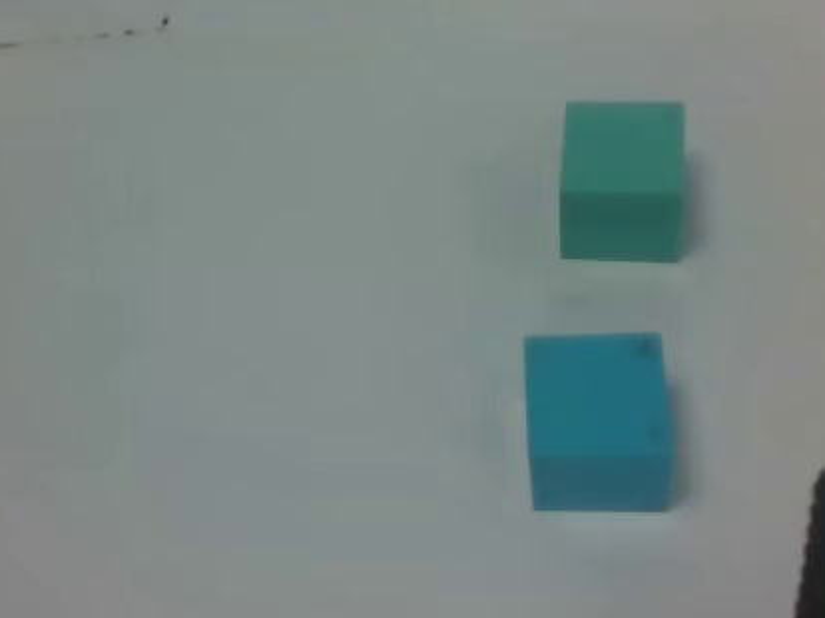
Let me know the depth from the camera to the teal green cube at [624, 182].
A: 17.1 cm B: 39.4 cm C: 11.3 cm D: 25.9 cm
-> B
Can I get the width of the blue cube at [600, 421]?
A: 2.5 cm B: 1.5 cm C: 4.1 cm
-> C
